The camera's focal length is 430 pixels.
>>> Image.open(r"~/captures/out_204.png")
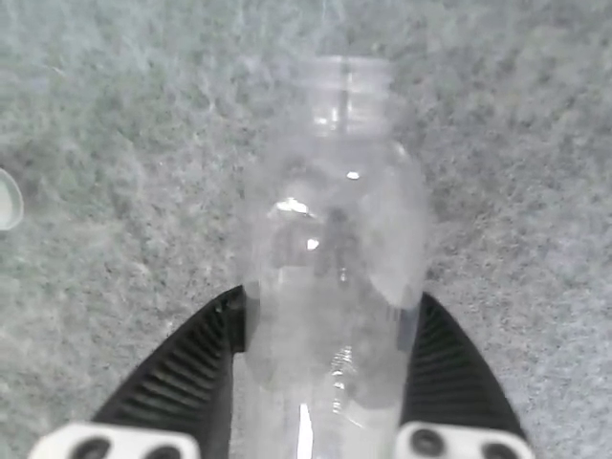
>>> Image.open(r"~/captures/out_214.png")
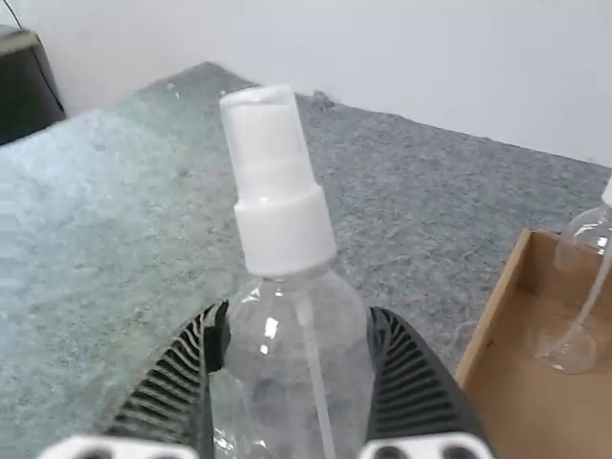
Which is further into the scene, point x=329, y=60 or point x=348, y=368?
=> point x=329, y=60
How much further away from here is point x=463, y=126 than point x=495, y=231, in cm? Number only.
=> 12.0
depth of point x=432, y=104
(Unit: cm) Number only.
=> 49.0
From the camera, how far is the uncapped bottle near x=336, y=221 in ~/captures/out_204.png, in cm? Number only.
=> 12.1
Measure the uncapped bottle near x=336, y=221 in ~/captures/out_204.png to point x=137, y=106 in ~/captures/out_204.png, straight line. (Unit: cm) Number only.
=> 6.3
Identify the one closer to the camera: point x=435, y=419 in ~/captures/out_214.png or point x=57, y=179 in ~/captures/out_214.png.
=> point x=435, y=419 in ~/captures/out_214.png
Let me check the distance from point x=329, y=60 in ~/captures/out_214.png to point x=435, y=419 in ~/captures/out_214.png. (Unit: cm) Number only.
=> 52.0
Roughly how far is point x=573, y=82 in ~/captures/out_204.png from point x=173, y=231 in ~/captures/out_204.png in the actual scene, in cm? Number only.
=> 12.2
